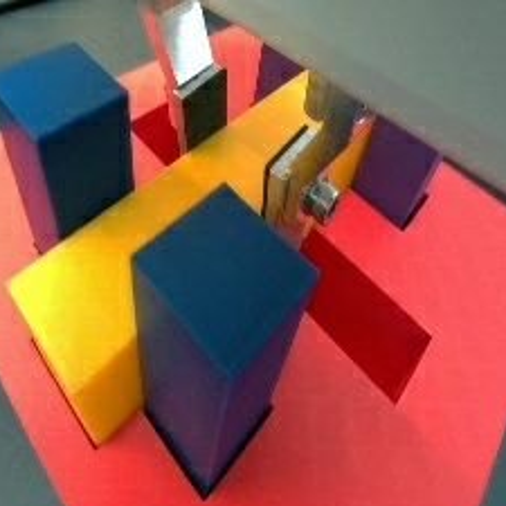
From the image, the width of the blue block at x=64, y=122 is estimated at 3.8 cm.
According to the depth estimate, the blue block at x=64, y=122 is 9.4 cm from the camera.
